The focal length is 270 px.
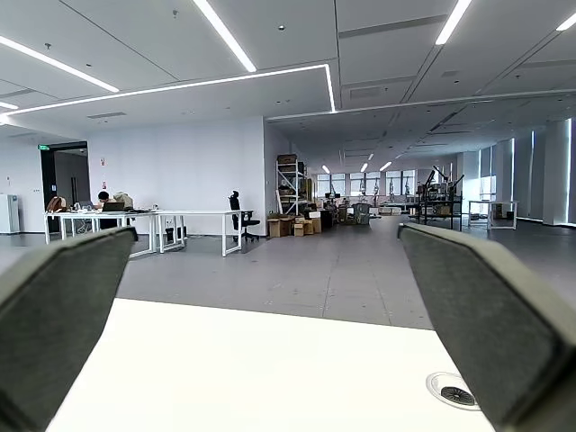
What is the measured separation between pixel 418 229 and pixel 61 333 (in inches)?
3.74

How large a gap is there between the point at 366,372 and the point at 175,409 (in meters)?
0.23

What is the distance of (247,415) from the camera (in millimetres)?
282

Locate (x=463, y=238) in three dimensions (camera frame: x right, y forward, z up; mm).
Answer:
(45, 69, -3)

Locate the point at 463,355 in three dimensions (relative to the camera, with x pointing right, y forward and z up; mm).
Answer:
(42, 65, -30)

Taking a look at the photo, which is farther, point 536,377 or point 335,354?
point 335,354

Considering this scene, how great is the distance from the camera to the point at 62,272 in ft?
0.20

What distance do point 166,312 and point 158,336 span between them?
11.5 cm

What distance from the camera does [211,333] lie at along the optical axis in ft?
1.53

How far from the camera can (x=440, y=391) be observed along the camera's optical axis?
31.4 cm

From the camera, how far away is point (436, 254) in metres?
0.07

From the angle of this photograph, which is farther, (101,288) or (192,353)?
(192,353)

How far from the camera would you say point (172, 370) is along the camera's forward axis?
0.36 meters

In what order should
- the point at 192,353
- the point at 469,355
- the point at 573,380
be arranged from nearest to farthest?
the point at 573,380 → the point at 469,355 → the point at 192,353

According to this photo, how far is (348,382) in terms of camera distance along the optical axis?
33.2cm

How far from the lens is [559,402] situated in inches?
1.74

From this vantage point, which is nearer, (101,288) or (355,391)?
(101,288)

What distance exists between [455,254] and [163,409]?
337 millimetres

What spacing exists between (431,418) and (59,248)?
34.4cm

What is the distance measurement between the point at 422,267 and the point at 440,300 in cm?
1.1

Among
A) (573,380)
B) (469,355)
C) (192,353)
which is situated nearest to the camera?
(573,380)

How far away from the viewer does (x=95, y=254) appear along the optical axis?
0.07 metres

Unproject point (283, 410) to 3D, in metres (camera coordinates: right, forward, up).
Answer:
(-0.004, 0.287, -0.191)
